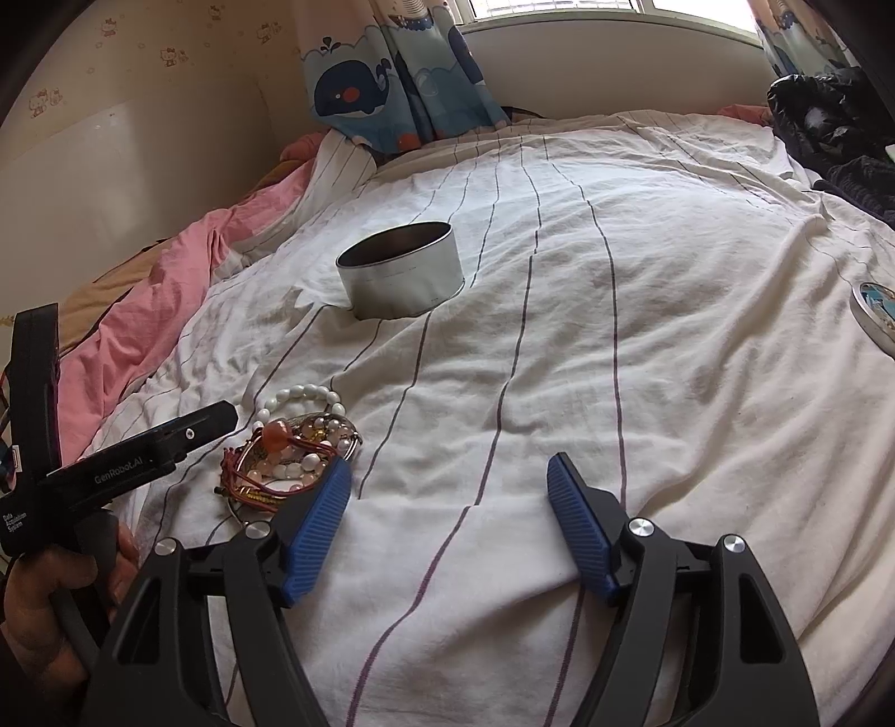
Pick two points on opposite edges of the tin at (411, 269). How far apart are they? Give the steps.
Actual size ≈ 9.1 cm
Edge pixels: (346, 291), (458, 255)
Apparent size = √((458 − 346)² + (291 − 255)²) = 118 px
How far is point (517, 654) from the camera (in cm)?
6.9
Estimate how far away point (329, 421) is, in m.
0.176
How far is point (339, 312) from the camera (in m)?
0.248
